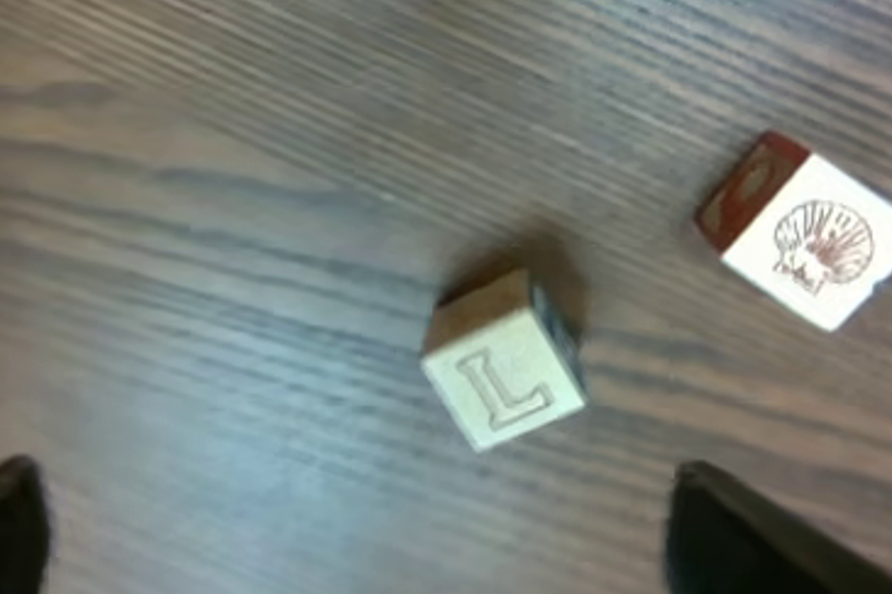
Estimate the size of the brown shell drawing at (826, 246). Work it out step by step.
Real span: about 1.9 cm
Endpoints: (778, 246), (873, 246)
Span in pixels = 873 - 778 = 95 px
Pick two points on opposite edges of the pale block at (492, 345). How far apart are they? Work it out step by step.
Real span: about 3.7 cm
Endpoints: (467, 294), (534, 428)
Span in pixels = sqrt((534 - 467)^2 + (428 - 294)^2) = 150 px
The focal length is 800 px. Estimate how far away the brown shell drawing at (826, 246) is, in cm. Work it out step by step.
Distance = focal length * real span / span in pixels = 800 * 1.9 / 95 = 16.0 cm
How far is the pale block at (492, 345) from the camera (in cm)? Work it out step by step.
Distance = focal length * real span / span in pixels = 800 * 3.7 / 150 = 19.7 cm
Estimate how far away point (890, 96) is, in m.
0.19
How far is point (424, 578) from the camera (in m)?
0.25
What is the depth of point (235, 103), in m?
0.22
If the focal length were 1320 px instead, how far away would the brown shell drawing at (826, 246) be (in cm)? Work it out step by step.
Distance = focal length * real span / span in pixels = 1320 * 1.9 / 95 = 26.4 cm
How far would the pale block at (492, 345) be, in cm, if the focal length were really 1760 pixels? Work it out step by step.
Distance = focal length * real span / span in pixels = 1760 * 3.7 / 150 = 43.4 cm
